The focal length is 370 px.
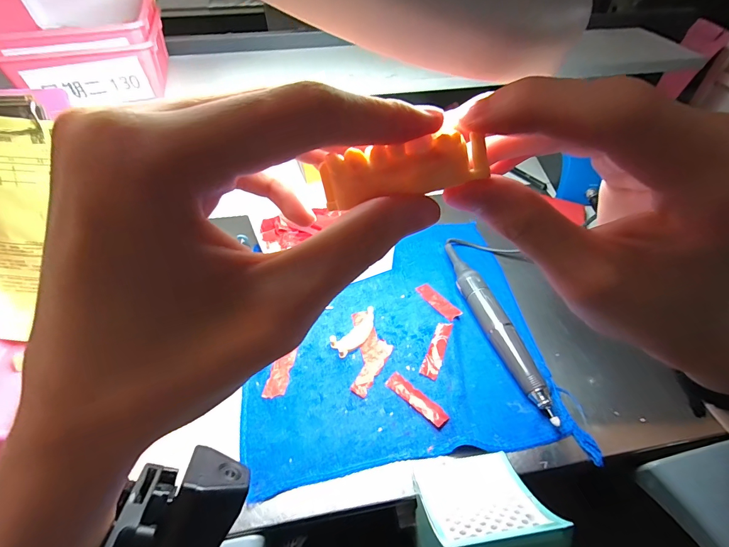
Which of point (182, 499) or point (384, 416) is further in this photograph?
point (384, 416)

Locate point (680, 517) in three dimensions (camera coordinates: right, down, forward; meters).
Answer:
(0.255, 0.196, 0.295)

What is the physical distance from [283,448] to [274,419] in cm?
2.5

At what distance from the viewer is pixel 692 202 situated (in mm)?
108

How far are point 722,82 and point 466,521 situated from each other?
1.085 meters

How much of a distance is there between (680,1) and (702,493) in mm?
1017

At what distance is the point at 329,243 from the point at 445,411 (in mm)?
255

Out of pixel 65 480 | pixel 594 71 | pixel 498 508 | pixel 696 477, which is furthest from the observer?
pixel 594 71

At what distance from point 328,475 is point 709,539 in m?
0.295

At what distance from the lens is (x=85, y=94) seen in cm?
39.6

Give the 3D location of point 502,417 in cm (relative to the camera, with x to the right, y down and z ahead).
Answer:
(11.9, 12.4, 31.6)

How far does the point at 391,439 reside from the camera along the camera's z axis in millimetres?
305

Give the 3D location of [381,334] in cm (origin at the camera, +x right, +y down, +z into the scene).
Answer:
(1.7, 6.1, 36.8)

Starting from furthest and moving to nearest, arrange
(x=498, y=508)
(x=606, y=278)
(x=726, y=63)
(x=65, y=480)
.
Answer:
1. (x=726, y=63)
2. (x=498, y=508)
3. (x=606, y=278)
4. (x=65, y=480)

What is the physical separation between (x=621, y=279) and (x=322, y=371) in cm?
26.6

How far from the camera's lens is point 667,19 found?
32.82 inches

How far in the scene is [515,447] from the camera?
30.2cm

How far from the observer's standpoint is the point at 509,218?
0.434 ft

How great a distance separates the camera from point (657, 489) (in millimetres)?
302

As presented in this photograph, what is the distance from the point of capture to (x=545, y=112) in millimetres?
106

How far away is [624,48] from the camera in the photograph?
25.33 inches

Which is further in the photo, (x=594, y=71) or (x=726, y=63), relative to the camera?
(x=726, y=63)

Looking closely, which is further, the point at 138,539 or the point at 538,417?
the point at 538,417
